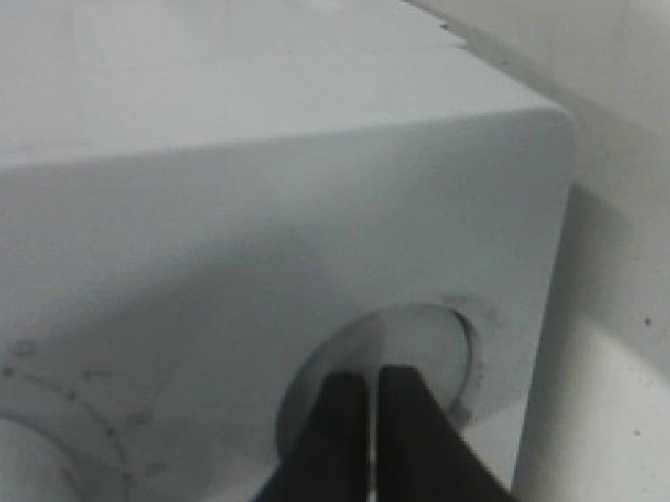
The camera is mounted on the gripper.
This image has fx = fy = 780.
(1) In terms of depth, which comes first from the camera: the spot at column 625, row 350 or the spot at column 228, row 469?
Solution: the spot at column 228, row 469
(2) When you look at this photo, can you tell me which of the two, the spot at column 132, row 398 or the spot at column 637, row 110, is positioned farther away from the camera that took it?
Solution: the spot at column 637, row 110
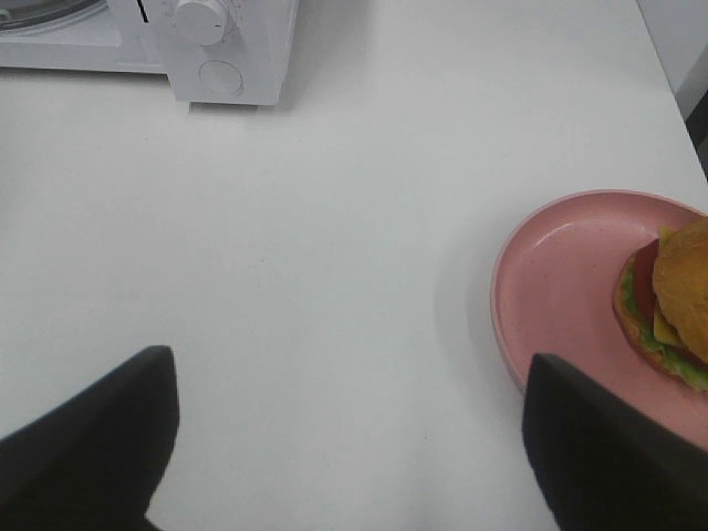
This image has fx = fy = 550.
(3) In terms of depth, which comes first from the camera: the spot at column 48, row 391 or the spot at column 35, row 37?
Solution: the spot at column 48, row 391
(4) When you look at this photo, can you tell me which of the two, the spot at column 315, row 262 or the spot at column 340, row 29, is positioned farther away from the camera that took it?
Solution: the spot at column 340, row 29
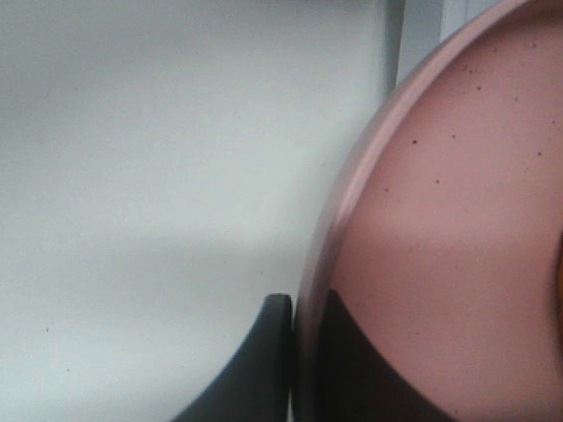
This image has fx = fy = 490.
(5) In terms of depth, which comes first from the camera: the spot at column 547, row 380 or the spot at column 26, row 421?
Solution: the spot at column 547, row 380
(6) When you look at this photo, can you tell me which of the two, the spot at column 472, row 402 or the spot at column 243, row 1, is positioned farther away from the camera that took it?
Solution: the spot at column 243, row 1
